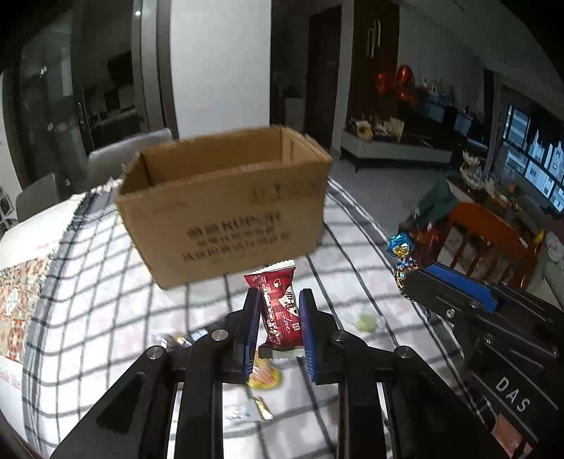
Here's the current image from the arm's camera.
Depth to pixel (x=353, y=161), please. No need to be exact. roughly 90 inches
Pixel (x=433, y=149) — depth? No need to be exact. roughly 88 inches
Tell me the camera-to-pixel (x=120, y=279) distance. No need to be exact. roughly 11 inches
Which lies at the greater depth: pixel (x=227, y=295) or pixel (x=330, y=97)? pixel (x=330, y=97)
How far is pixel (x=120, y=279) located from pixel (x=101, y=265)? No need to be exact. roughly 3 inches
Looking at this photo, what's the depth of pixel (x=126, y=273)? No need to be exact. roughly 11 inches
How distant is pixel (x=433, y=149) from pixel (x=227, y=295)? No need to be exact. roughly 127 inches
